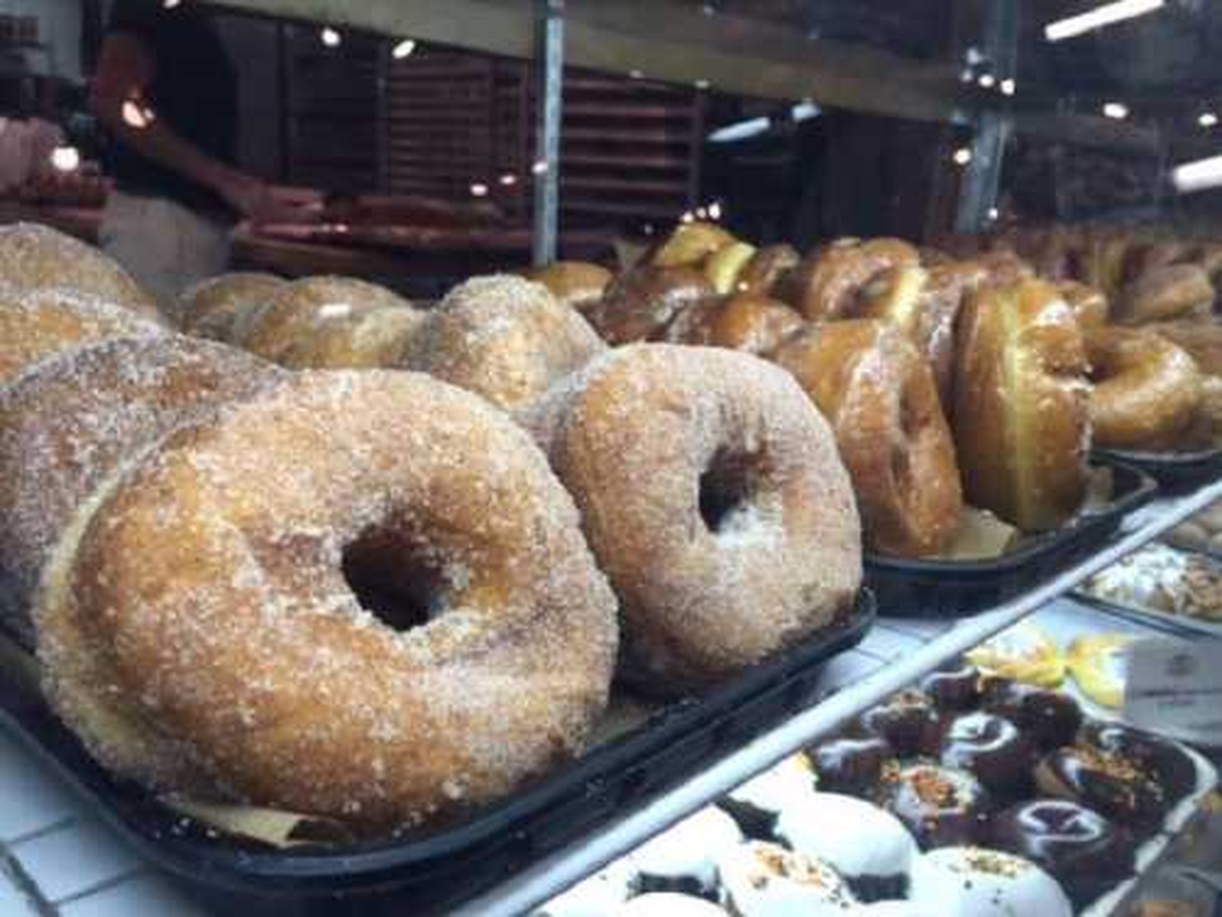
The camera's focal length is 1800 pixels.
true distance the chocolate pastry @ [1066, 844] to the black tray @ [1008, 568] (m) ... 0.30
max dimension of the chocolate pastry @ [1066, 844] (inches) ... 3
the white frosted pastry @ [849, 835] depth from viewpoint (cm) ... 92
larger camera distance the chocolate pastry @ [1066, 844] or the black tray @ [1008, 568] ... chocolate pastry
